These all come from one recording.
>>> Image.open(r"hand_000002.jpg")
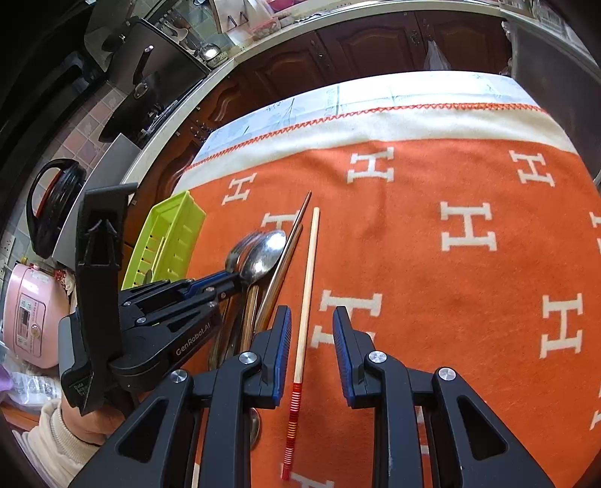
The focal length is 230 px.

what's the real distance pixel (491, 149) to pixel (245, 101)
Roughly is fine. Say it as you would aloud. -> eight hundred ninety-nine millimetres
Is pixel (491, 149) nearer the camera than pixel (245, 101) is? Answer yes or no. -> yes
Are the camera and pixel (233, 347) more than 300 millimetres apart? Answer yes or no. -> no
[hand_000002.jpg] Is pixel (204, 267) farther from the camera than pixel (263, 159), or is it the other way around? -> pixel (263, 159)
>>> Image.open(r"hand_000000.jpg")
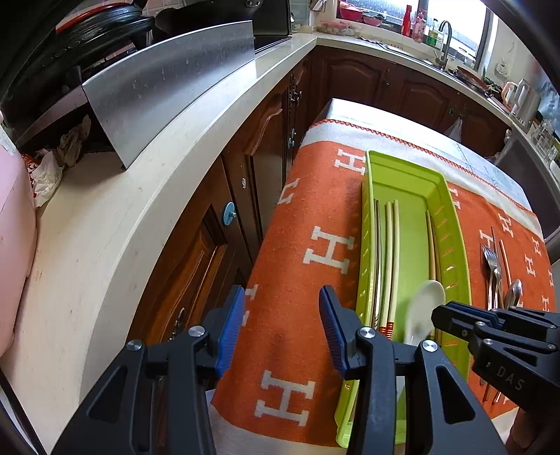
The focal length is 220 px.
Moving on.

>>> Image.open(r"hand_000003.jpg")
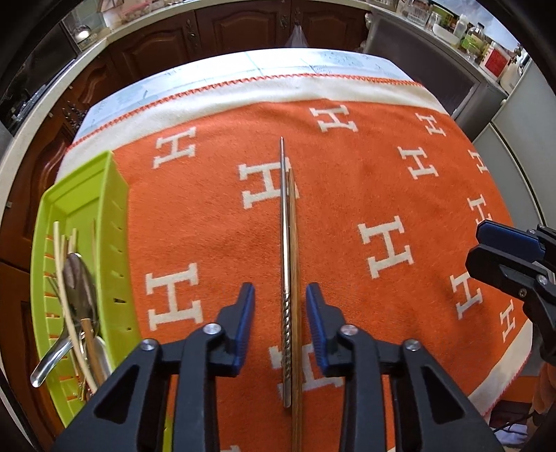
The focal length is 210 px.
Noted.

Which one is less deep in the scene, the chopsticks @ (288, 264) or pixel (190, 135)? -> the chopsticks @ (288, 264)
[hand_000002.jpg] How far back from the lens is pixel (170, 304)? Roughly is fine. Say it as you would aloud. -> one hundred sixty-nine millimetres
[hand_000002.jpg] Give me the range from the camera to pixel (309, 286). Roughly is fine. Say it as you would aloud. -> one hundred eighty-one millimetres
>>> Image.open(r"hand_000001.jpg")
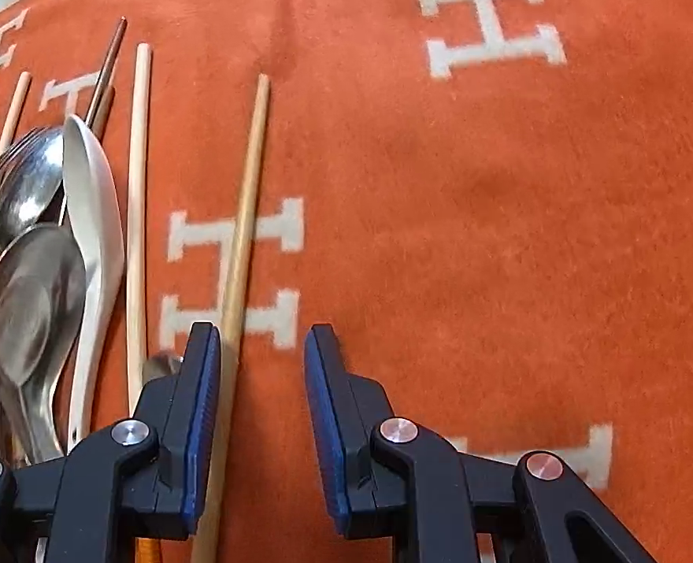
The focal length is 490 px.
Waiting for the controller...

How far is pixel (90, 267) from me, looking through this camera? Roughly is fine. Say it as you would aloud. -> one hundred thirty-six millimetres
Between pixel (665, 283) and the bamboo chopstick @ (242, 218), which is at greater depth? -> the bamboo chopstick @ (242, 218)
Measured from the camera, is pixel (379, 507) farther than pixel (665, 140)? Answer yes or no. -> no
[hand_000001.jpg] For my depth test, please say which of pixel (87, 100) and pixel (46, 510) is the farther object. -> pixel (87, 100)
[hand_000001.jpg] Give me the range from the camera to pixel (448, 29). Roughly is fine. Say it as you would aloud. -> one hundred forty-two millimetres
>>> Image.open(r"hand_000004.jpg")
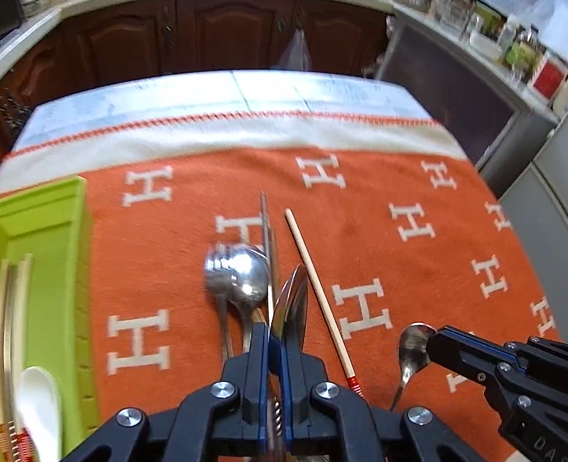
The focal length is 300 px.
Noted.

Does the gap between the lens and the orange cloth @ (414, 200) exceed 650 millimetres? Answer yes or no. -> no
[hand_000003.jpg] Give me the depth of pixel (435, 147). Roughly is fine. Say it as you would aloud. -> two hundred seven millimetres
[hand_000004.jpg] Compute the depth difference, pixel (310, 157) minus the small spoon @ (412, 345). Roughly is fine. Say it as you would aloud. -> one hundred sixty millimetres
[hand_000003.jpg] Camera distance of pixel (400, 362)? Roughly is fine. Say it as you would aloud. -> sixty-two millimetres
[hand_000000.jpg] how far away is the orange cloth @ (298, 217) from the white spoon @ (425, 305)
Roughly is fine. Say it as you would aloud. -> one hundred sixty-four millimetres
